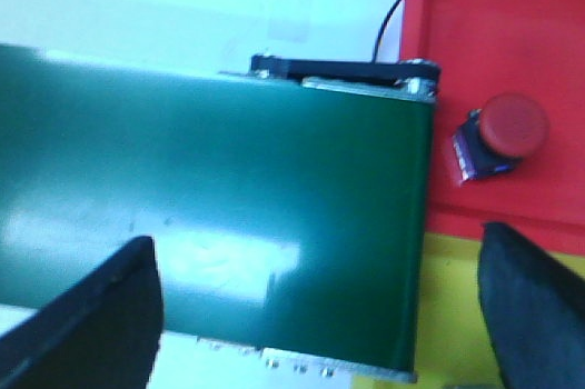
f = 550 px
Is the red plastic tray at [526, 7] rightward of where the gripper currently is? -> Yep.
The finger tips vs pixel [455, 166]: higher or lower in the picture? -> Lower.
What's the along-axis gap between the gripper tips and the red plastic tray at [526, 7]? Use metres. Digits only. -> 0.317
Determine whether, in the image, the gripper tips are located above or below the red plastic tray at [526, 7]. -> Below.
